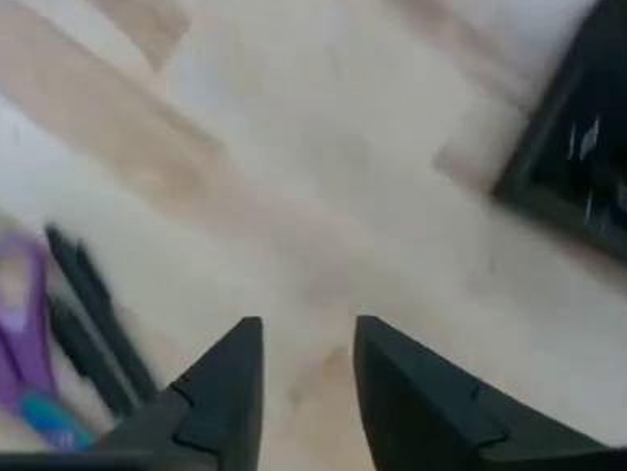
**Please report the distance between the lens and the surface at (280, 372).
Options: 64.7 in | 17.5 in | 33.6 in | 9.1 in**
9.1 in

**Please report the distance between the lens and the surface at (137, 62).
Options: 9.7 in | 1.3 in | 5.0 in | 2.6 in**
9.7 in

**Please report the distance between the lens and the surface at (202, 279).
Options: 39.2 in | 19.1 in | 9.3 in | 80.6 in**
9.3 in

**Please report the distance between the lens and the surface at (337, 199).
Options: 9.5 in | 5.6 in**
9.5 in

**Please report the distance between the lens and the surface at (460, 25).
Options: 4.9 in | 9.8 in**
9.8 in

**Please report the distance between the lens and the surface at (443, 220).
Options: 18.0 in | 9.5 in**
9.5 in

